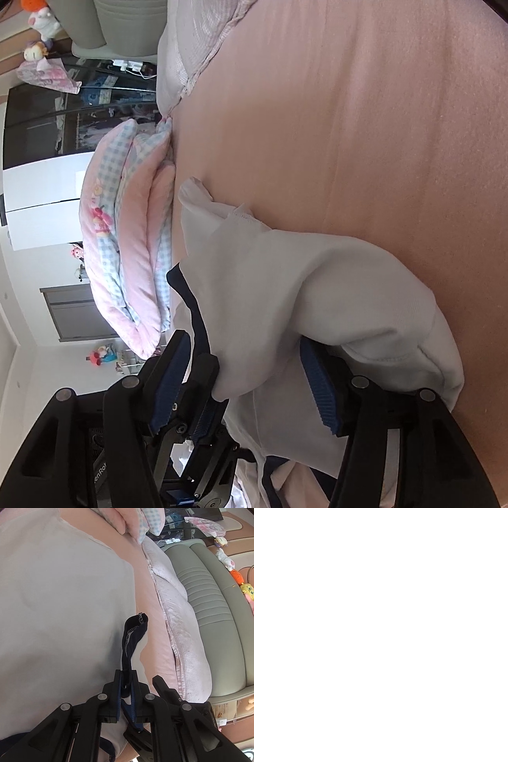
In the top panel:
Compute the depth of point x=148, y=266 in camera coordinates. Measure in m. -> 0.787
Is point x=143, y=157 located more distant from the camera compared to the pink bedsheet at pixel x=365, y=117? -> Yes.
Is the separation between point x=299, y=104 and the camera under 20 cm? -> Yes.
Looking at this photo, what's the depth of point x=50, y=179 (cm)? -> 142.1
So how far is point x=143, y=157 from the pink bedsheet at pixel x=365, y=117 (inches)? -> 25.9
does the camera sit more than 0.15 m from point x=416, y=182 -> No.
